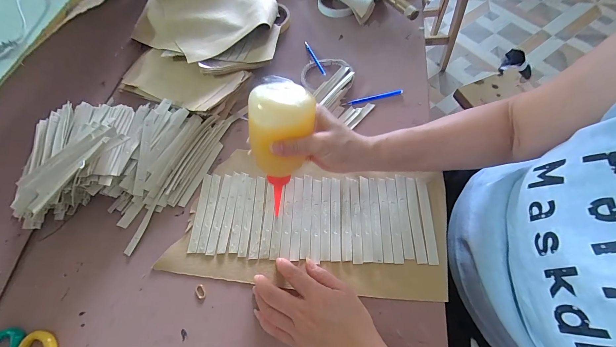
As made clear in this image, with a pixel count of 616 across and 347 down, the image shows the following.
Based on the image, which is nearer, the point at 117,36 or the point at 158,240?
the point at 158,240

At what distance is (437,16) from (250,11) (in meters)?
1.169

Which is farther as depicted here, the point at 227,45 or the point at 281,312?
the point at 227,45

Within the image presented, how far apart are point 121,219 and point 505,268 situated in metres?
0.508

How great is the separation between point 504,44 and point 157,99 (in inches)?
65.25

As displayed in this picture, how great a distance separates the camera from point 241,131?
1.416ft

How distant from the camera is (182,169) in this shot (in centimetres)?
39.2

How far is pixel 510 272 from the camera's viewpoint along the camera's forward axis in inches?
12.12

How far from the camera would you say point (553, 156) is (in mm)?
251

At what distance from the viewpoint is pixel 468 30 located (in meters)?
1.364

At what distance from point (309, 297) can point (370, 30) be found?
0.494 meters

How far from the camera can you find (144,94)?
45.5cm

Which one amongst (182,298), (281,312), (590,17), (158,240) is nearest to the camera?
(281,312)

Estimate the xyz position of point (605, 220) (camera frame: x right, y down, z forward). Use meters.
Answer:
(0.229, 0.036, 0.199)

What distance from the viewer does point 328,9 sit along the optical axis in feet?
1.708

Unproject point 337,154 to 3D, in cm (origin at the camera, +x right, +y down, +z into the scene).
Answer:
(3.3, -2.1, 28.5)

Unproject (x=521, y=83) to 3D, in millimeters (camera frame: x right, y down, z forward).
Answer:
(607, -254, 734)

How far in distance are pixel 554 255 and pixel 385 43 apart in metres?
0.428

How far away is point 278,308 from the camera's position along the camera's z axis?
0.911 feet

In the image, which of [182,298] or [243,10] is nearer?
[182,298]

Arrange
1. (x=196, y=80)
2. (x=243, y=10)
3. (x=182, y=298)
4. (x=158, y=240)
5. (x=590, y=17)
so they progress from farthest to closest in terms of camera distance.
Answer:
(x=590, y=17) > (x=243, y=10) > (x=196, y=80) > (x=158, y=240) > (x=182, y=298)

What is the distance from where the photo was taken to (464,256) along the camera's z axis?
1.197 ft

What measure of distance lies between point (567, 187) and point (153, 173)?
1.555 ft
